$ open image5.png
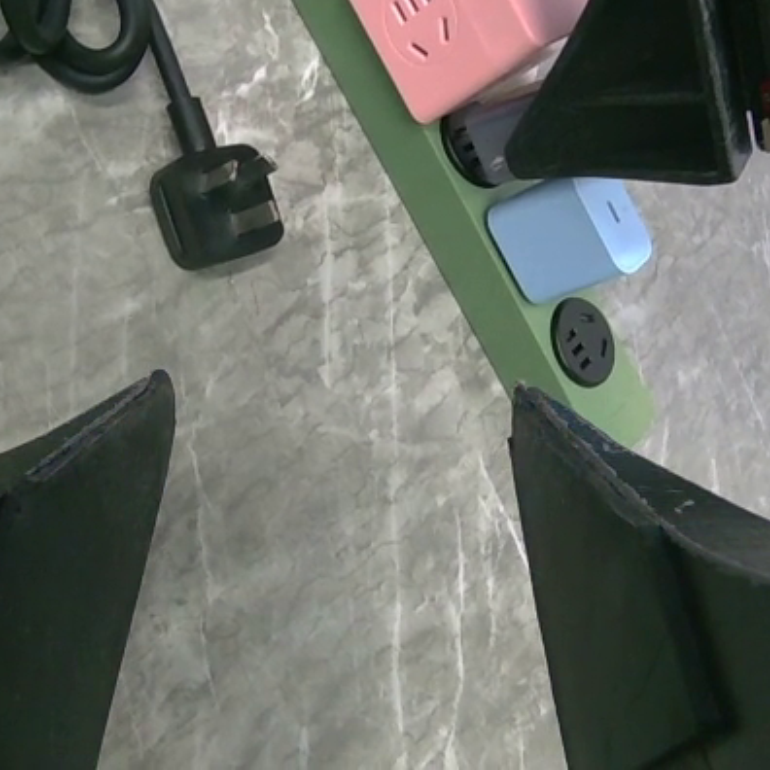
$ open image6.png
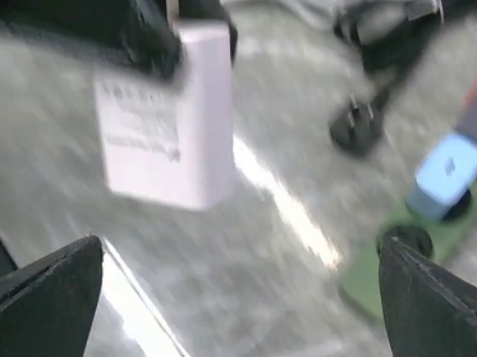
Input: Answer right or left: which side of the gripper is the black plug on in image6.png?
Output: Right.
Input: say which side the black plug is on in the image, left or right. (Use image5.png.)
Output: Left.
